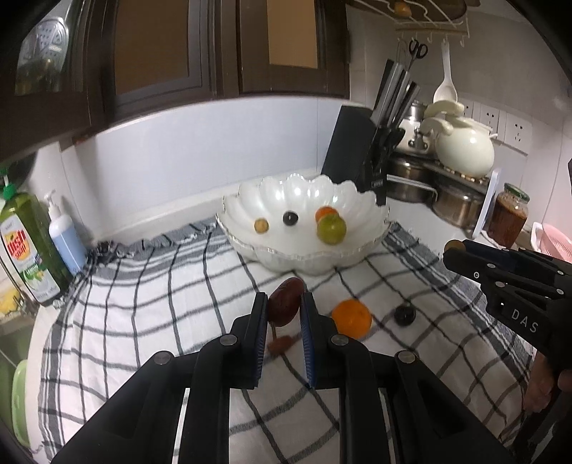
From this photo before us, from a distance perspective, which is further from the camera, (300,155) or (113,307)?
(300,155)

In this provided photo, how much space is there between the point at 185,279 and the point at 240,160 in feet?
0.931

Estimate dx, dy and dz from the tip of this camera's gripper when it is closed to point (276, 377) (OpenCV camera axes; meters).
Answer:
(-0.007, 0.102, 0.063)

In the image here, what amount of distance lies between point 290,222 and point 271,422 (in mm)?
328

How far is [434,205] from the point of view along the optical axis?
469 mm

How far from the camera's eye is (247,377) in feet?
0.202

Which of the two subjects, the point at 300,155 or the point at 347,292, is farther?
the point at 300,155

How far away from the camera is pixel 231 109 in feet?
1.258

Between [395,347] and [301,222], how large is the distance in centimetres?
28.3

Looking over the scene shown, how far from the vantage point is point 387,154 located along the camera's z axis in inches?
15.53

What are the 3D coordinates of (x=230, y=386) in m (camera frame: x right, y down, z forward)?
(-0.018, 0.049, 0.062)

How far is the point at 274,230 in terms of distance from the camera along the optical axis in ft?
1.334

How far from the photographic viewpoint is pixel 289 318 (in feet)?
0.397

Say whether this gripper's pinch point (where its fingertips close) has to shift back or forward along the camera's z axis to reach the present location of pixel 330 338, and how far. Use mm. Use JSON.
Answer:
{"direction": "back", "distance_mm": 55}

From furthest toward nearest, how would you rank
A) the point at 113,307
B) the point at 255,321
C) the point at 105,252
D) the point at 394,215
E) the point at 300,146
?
1. the point at 300,146
2. the point at 394,215
3. the point at 105,252
4. the point at 113,307
5. the point at 255,321

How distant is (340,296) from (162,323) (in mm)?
241

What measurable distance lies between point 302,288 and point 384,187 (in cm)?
42.2

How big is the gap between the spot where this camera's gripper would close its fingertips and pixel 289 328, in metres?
0.131

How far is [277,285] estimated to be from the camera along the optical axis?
304 mm

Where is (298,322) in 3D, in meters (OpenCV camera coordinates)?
(0.018, 0.096, 0.250)

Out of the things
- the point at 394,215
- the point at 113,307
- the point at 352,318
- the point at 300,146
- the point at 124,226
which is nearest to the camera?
the point at 352,318

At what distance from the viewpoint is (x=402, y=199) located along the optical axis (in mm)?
519

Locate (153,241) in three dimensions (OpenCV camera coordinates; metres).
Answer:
(-0.256, -0.002, 0.380)

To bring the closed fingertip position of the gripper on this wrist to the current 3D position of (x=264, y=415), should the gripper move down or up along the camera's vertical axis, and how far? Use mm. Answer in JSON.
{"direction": "down", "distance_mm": 127}

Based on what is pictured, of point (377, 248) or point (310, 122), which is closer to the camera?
point (377, 248)

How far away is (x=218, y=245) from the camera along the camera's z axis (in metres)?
0.382

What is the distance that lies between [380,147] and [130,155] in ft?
1.573
